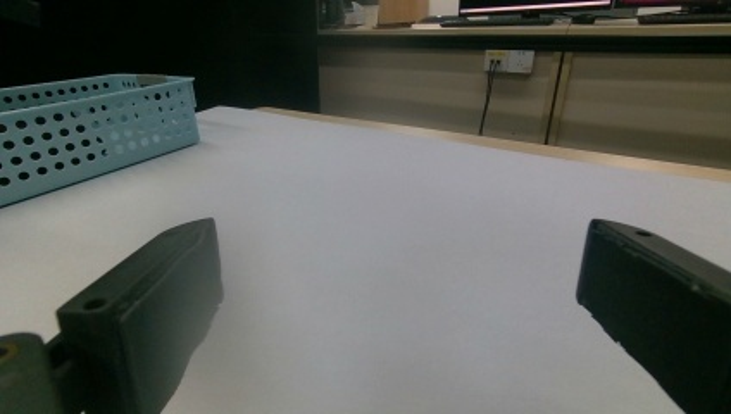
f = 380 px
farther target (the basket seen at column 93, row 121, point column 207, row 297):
basket seen at column 93, row 121
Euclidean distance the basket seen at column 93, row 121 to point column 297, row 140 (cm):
22.6
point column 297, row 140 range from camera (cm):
50.7
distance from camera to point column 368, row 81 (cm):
171.8
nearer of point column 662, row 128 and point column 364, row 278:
point column 364, row 278
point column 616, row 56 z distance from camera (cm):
121.4
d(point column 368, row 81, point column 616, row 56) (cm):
95.5
